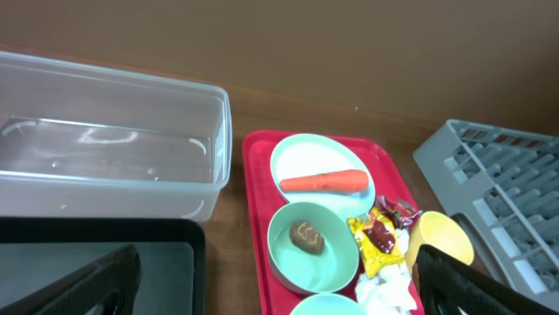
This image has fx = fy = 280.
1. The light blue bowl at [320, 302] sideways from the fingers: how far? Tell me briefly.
Roughly 4.6 centimeters right.
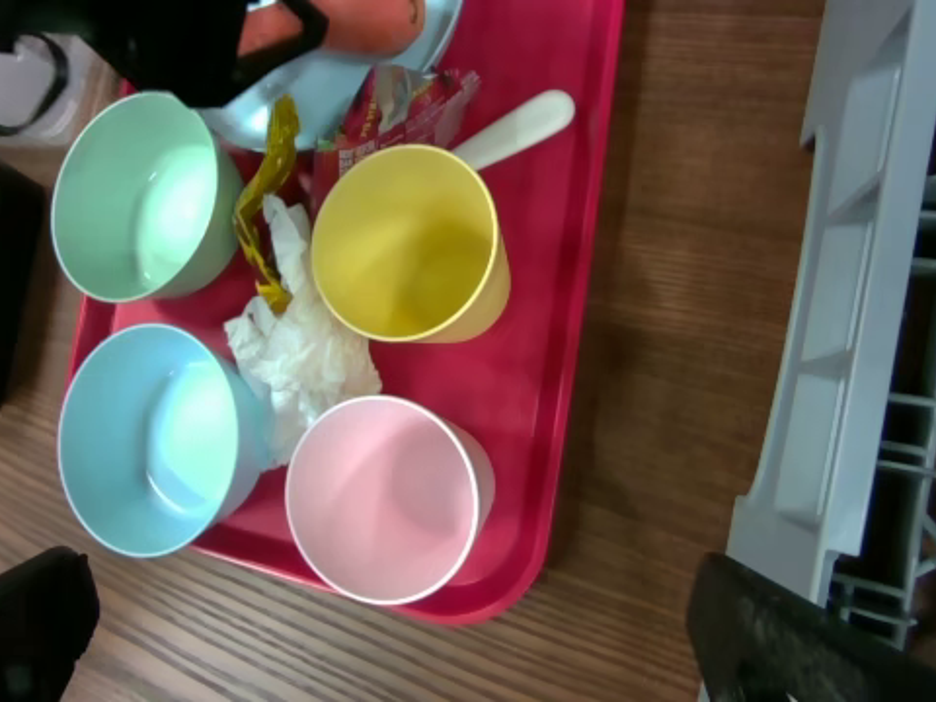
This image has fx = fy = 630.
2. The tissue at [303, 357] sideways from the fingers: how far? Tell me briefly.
Roughly 3.9 centimeters left.
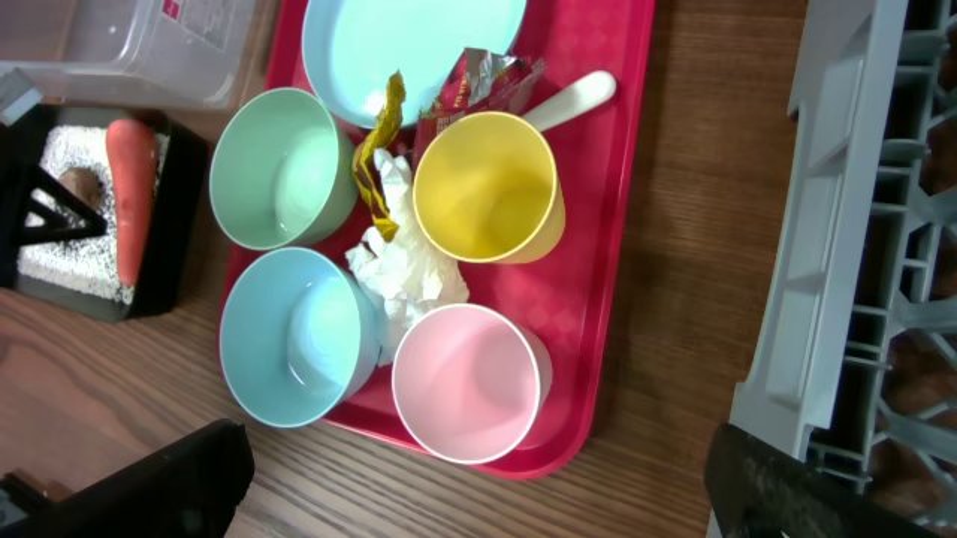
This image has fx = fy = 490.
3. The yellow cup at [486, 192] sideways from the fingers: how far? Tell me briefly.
Roughly 0.7 centimeters right.
